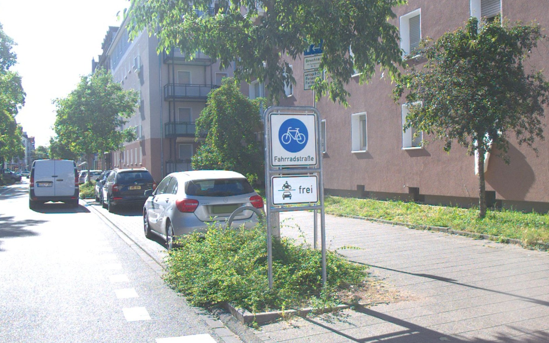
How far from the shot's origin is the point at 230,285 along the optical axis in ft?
20.6

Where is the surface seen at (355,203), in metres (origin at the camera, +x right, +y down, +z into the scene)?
(2.64, 1.01, 17.98)

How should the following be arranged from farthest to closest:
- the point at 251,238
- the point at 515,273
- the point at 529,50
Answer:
the point at 529,50
the point at 251,238
the point at 515,273

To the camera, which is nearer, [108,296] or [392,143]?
[108,296]

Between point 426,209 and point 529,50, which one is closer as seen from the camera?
point 529,50

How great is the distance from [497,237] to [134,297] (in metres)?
6.67

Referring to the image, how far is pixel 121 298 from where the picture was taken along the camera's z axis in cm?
669

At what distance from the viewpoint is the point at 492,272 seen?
24.0ft

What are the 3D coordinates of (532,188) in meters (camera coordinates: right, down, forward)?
(6.29, 0.40, 13.38)

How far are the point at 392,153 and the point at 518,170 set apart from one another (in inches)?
218

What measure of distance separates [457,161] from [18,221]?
12.9 metres

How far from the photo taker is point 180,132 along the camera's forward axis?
1663 inches

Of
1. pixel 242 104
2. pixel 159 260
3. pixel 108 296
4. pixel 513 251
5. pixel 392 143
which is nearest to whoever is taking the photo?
pixel 108 296

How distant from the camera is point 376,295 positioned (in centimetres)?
645

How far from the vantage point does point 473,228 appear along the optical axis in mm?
10817

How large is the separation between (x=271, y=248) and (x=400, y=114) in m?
12.3

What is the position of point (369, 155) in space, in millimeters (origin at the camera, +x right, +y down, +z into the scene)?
(3495, -558, 20222)

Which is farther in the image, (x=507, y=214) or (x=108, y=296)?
(x=507, y=214)

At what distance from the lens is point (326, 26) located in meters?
7.77

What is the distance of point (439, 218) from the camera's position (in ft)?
40.6

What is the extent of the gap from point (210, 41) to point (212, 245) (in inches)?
112

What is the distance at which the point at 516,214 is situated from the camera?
12151mm

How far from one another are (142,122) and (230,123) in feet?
76.5
